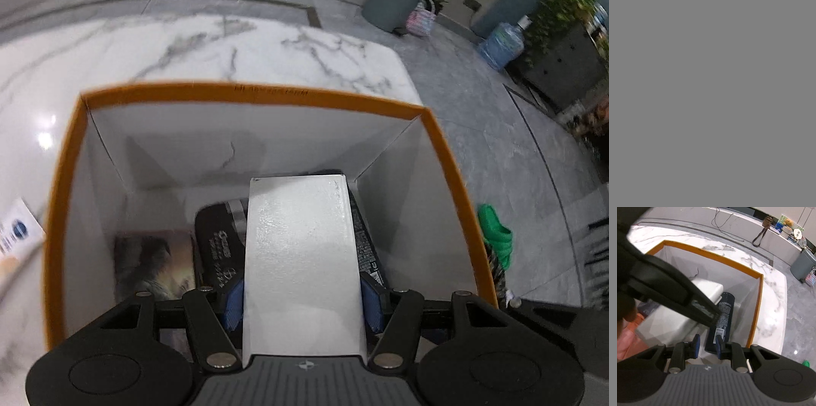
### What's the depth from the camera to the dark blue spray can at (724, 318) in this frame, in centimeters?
22.5

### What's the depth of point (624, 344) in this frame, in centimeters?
14.9

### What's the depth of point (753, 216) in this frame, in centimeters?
125.5

